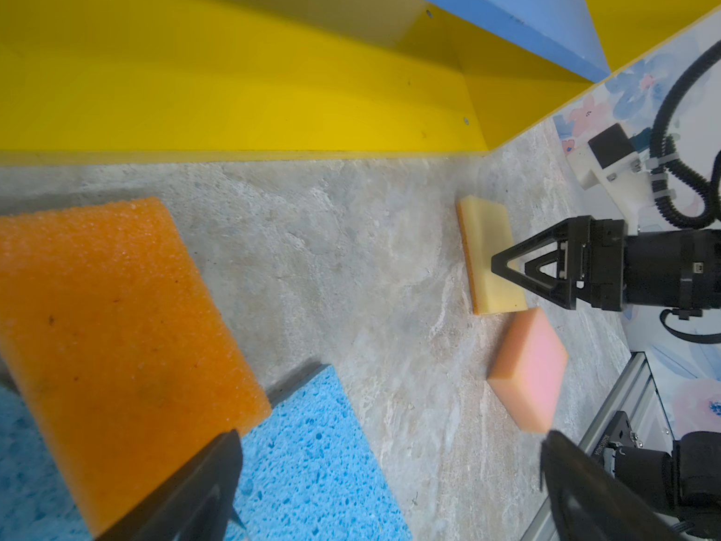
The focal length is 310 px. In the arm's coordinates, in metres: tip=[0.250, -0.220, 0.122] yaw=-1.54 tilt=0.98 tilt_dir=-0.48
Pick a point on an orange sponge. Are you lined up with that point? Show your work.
Orange sponge: pixel (85, 287)
Going straight down, the gripper lands at: (276, 424)
Offset right in the picture ≈ -0.087 m
Offset up in the picture ≈ 0.053 m
Picture right, in the arm's axes = (cos(yaw), sin(yaw)) = (cos(-1.54), sin(-1.54)) = (0.031, -1.000)
Picture up, in the arm's axes = (-sin(yaw), cos(yaw)) = (1.000, 0.031)
Move = offset right × picture right + offset up × picture up = -0.087 × (0.031, -1.000) + 0.053 × (1.000, 0.031) = (0.050, 0.089) m
Goal = tip + move = (0.250, -0.220) + (0.050, 0.089) = (0.300, -0.131) m
Length of the move = √(0.050² + 0.089²) = 0.102 m
Lined up (within 0.02 m)? 0.102 ≥ 0.02, so no
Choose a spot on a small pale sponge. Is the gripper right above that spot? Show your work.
Small pale sponge: pixel (532, 359)
Going straight down, the gripper lands at: (276, 424)
Offset right in the picture ≈ 0.245 m
Offset up in the picture ≈ 0.041 m
Picture right, in the arm's axes = (cos(yaw), sin(yaw)) = (cos(-1.54), sin(-1.54)) = (0.031, -1.000)
Picture up, in the arm's axes = (-sin(yaw), cos(yaw)) = (1.000, 0.031)
Move = offset right × picture right + offset up × picture up = 0.245 × (0.031, -1.000) + 0.041 × (1.000, 0.031) = (0.049, -0.244) m
Goal = tip + move = (0.250, -0.220) + (0.049, -0.244) = (0.299, -0.464) m
Length of the move = √(0.049² + (-0.244)²) = 0.249 m
Lined up (within 0.02 m)? 0.249 ≥ 0.02, so no
